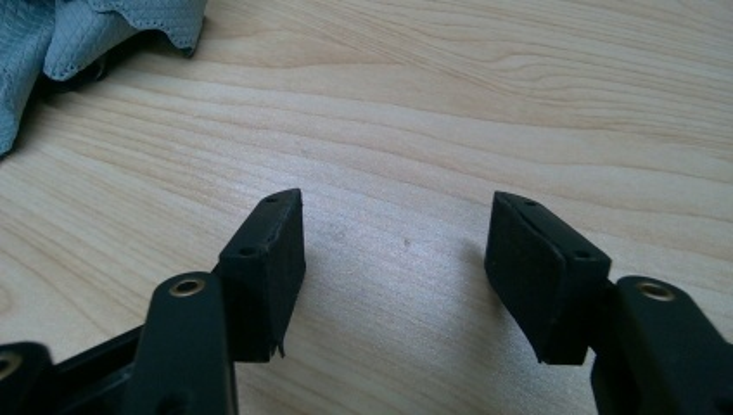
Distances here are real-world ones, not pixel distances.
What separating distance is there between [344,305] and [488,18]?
0.458ft

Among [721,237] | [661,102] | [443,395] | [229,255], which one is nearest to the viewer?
[229,255]

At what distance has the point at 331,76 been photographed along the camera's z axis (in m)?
0.145

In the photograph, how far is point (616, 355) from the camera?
0.198ft

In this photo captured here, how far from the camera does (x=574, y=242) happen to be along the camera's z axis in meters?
0.067

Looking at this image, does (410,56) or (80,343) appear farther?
(410,56)

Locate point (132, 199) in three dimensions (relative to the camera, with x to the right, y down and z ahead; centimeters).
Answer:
(-7.3, -0.2, 11.8)

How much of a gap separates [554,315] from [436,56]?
0.384 ft

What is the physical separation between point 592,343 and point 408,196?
65 mm

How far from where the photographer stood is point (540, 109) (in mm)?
138

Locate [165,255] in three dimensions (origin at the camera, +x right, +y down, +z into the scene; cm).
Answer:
(-5.8, 1.4, 10.9)

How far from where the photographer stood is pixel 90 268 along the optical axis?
106mm

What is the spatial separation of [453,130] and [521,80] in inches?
1.53

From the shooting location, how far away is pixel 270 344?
0.068m

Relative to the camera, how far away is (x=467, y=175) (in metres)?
0.123

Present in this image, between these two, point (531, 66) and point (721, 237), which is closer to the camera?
point (721, 237)

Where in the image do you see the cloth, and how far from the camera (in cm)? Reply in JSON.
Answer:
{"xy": [52, 44], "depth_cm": 12.8}

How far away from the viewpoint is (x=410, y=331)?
98 millimetres
